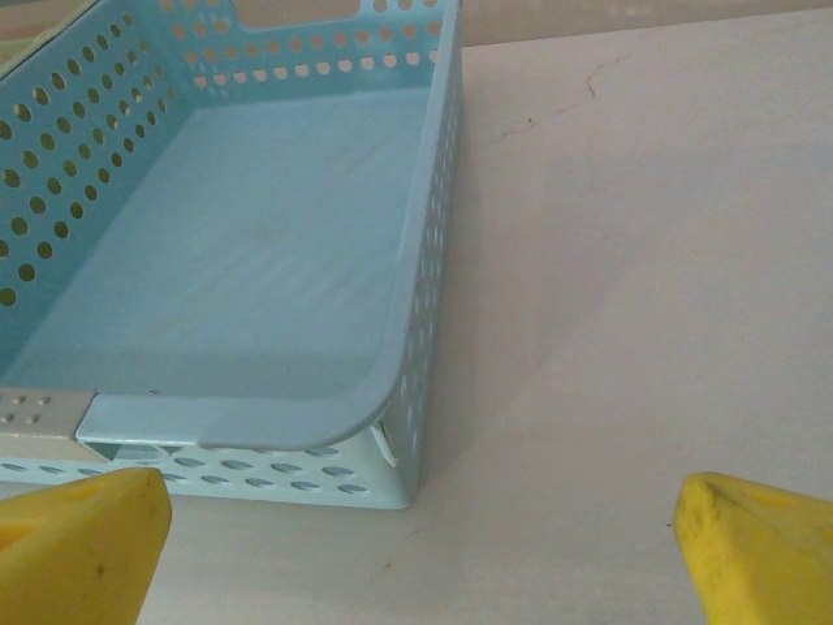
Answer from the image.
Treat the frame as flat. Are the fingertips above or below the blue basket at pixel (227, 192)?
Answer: Below.
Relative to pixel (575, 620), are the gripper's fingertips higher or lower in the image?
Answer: Higher.
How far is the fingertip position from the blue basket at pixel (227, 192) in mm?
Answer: Roughly 244 mm.
